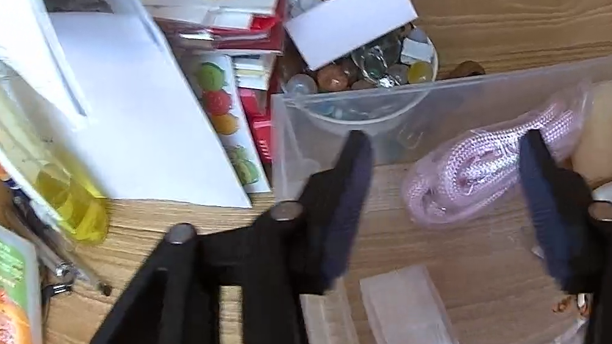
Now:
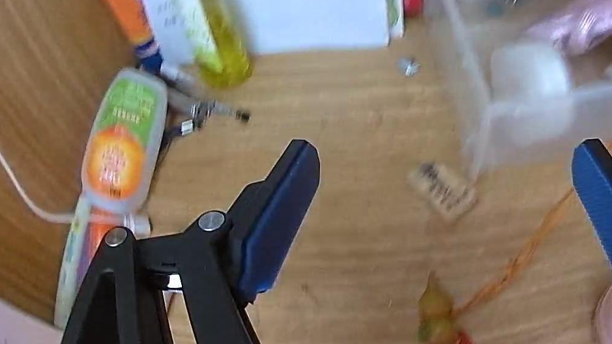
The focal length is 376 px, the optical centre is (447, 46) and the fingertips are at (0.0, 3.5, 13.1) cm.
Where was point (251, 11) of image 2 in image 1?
[93, 163]
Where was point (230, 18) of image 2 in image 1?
[73, 175]
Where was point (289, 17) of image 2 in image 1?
[134, 172]
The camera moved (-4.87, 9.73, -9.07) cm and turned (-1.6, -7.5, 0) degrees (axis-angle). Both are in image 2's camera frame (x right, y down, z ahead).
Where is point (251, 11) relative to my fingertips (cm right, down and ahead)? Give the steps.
Same point in image 1: (93, 163)
Lens distortion: too large to triangulate
Estimated depth ≈ 27.0 cm
Right of the camera ≈ -15.6 cm
Down from the camera ≈ -2.8 cm
From the fingertips = (right, down, depth) − fingertips = (-15.6, -2.8, 27.0) − (0.0, 3.5, 13.1) = (-15.6, -6.3, 13.9) cm
Between the fingers? no
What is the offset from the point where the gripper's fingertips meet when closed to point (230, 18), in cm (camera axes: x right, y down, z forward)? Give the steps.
Same point in image 1: (73, 175)
Lens distortion: too large to triangulate
Estimated depth ≈ 25.1 cm
Right of the camera ≈ -16.4 cm
Down from the camera ≈ -2.1 cm
From the fingertips = (right, down, depth) − fingertips = (-16.4, -2.1, 25.1) − (0.0, 3.5, 13.1) = (-16.4, -5.6, 12.0) cm
Between the fingers? no
